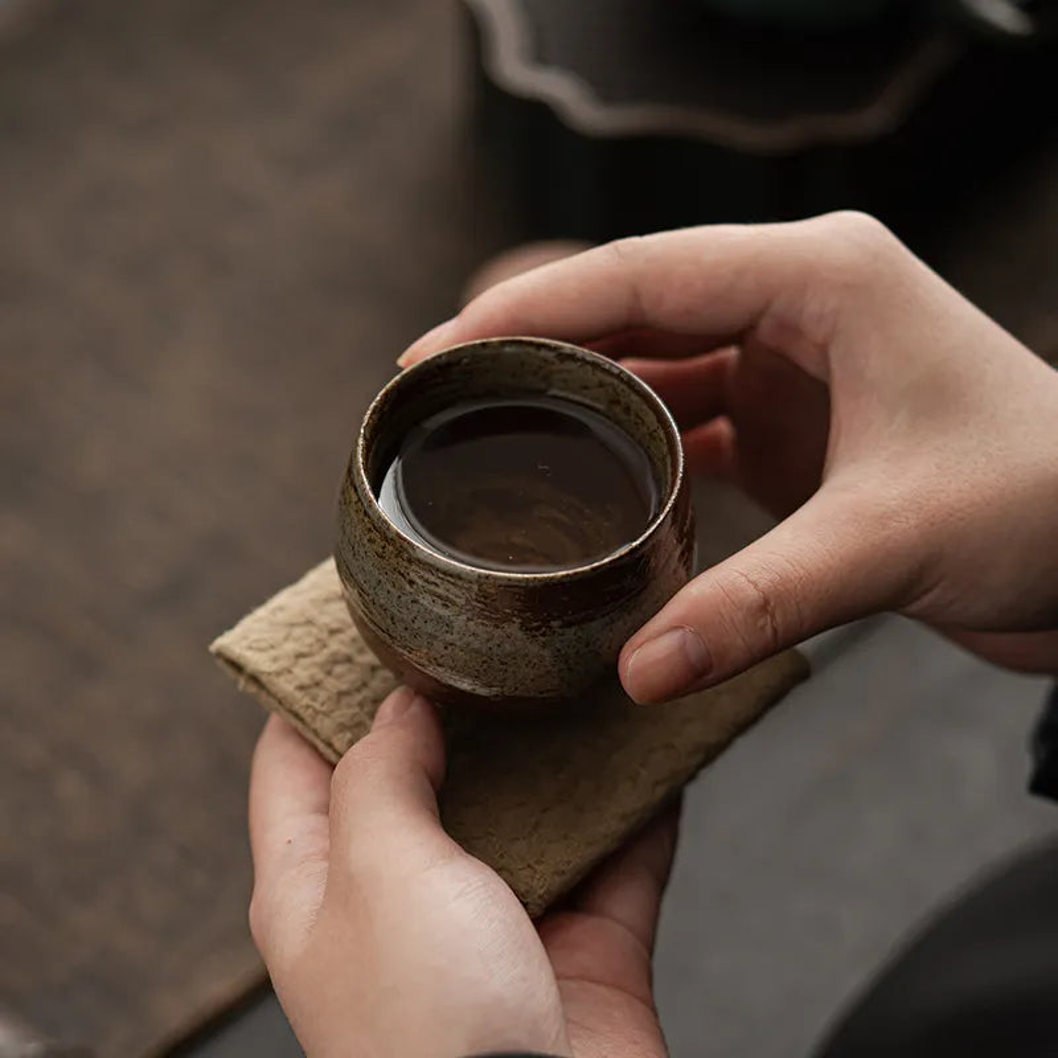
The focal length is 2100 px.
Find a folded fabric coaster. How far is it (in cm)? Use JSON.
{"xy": [501, 755], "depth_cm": 43.4}
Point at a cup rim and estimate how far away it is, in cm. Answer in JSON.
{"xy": [524, 575], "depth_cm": 37.6}
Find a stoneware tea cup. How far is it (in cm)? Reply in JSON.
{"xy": [504, 605], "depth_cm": 38.0}
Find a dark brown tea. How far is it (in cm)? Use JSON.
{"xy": [520, 486], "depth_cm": 43.3}
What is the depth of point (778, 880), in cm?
59.3
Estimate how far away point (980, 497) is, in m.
0.426
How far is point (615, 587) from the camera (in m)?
0.386
